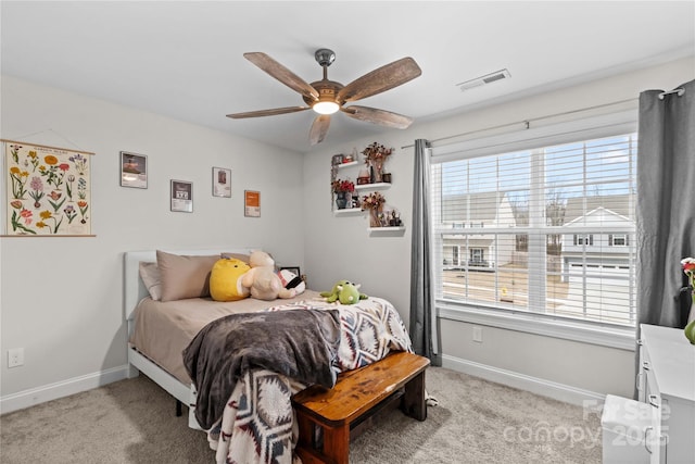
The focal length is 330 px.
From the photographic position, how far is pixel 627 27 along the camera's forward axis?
1.86 m

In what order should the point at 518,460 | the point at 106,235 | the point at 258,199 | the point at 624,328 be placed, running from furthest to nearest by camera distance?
the point at 258,199
the point at 106,235
the point at 624,328
the point at 518,460

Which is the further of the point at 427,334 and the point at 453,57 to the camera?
the point at 427,334

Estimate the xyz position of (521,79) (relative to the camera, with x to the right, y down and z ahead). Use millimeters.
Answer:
(1301, -1135, 2469)

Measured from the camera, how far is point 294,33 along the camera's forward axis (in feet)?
6.21

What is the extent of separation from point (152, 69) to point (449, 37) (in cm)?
198

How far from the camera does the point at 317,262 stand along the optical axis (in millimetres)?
4344

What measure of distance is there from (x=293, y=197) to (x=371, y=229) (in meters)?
1.34

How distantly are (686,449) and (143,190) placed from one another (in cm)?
376

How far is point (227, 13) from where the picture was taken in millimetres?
1740

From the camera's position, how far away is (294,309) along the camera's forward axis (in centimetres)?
226

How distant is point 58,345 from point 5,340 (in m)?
0.30

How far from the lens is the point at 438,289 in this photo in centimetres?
334

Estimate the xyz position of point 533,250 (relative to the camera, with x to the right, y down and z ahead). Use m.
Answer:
(1.56, 0.15, 2.77)

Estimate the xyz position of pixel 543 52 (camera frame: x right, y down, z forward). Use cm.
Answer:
(125, -115, 211)

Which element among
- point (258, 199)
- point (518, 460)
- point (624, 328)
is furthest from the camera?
point (258, 199)

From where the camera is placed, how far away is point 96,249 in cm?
278

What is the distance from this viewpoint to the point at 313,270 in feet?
14.4

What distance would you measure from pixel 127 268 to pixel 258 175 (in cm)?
173

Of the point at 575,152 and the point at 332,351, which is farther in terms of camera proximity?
the point at 575,152

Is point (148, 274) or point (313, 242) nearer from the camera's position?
point (148, 274)

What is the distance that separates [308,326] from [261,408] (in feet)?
1.57

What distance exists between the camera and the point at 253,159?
395 centimetres
